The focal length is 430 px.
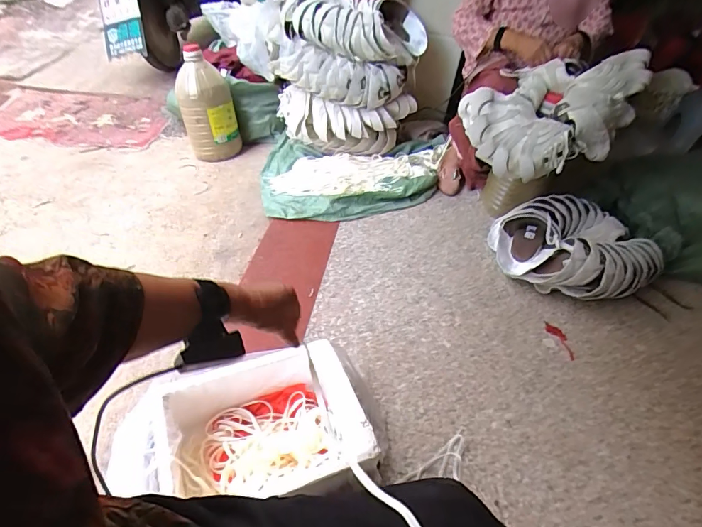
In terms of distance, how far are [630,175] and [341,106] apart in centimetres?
109.8

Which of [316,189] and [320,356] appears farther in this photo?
[316,189]

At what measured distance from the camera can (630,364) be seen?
43.29 inches

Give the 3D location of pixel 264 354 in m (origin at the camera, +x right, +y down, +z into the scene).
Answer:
(-0.169, 0.177, 0.840)

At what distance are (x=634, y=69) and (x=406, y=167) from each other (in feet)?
2.332

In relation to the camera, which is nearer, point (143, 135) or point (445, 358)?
point (445, 358)

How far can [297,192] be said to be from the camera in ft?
4.896

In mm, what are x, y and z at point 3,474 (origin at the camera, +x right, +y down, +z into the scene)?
(-153, 93, 190)

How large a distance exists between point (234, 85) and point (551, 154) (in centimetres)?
128.8

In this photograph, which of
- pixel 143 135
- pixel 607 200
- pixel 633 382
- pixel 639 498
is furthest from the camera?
pixel 143 135

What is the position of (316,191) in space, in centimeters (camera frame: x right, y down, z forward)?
(-11.7, -24.5, 147.2)

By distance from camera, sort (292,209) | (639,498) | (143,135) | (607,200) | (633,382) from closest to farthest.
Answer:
(639,498), (633,382), (292,209), (607,200), (143,135)

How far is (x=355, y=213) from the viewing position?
4.702 ft

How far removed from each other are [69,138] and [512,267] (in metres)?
2.056

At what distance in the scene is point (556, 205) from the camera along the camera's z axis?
1321mm

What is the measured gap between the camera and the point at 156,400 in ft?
2.443

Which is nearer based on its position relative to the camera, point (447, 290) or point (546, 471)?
point (546, 471)

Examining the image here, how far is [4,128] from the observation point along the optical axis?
2119 millimetres

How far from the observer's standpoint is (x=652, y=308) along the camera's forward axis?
49.37 inches

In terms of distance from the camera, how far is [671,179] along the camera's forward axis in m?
1.454

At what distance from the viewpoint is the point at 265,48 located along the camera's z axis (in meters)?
1.890

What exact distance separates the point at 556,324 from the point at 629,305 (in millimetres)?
270

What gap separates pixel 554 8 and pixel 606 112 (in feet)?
1.266
